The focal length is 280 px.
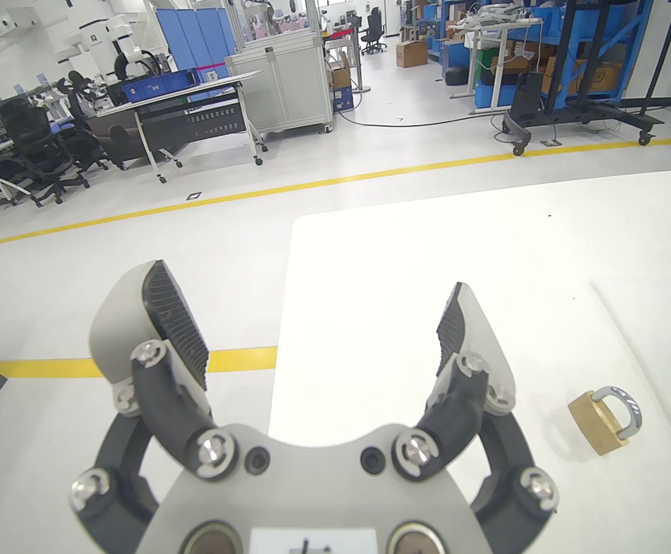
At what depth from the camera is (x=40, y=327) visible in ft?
5.125

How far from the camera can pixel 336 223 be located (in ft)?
1.600

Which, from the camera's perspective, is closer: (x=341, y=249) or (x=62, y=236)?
(x=341, y=249)

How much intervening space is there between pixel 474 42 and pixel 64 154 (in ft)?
17.177

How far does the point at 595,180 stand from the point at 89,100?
15.341 ft

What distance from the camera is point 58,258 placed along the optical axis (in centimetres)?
208.9

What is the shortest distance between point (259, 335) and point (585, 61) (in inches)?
129.51

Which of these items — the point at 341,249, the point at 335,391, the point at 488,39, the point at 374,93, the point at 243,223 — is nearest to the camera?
the point at 335,391

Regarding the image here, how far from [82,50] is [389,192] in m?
4.076

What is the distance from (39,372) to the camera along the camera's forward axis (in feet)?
4.359

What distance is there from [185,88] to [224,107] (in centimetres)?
36.2

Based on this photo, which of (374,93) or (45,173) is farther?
(374,93)

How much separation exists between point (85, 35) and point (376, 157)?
356.6 cm

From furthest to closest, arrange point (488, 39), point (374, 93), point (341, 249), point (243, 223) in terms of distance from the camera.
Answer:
point (374, 93) > point (488, 39) > point (243, 223) > point (341, 249)

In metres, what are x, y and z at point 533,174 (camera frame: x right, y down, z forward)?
(1.346, -0.691, 1.850)

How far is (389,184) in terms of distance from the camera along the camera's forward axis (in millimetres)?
2058

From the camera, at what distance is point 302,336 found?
1.124 ft

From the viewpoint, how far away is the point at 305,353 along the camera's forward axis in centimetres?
32.6

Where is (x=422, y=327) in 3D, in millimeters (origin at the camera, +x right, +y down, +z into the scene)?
(102, 60, 329)

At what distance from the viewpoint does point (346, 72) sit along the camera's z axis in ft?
11.088

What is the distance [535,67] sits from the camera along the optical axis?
2349 mm

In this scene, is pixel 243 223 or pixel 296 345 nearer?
pixel 296 345

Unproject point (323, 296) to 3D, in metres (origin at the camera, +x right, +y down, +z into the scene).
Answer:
(-0.017, 0.027, 0.380)
